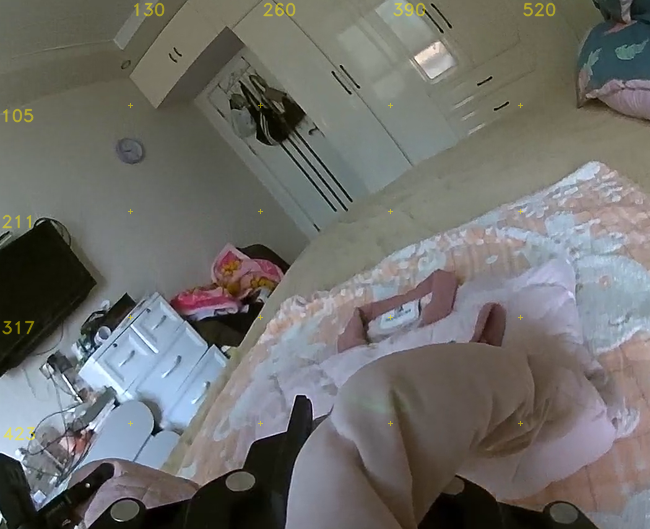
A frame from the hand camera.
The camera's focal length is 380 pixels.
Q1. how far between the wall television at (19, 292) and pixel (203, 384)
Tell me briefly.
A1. The wall television at (19, 292) and pixel (203, 384) sit about 110 centimetres from each other.

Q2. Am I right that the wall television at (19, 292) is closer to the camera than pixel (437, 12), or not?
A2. yes

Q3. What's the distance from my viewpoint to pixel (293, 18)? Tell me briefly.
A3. In this image, the depth of pixel (293, 18) is roughly 235 centimetres.

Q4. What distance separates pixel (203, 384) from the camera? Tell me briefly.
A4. Pixel (203, 384) has a depth from the camera of 176 centimetres.

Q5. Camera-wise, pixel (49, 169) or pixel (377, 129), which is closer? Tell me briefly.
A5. Of the two, pixel (49, 169) and pixel (377, 129), the one nearest the camera is pixel (49, 169).

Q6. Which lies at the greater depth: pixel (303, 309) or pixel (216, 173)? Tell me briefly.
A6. Of pixel (303, 309) and pixel (216, 173), the one sitting further away is pixel (216, 173).

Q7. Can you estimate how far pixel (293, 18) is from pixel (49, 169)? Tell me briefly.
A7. Measured in 3D, the distance from pixel (49, 169) to pixel (293, 18) is 195 centimetres.

